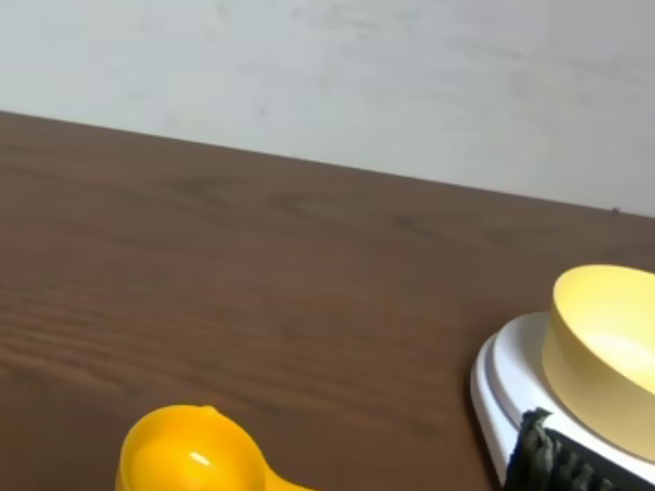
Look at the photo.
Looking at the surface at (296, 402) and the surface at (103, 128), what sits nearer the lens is the surface at (296, 402).
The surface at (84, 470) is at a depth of 0.259 meters.
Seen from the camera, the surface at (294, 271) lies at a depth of 0.442 meters.
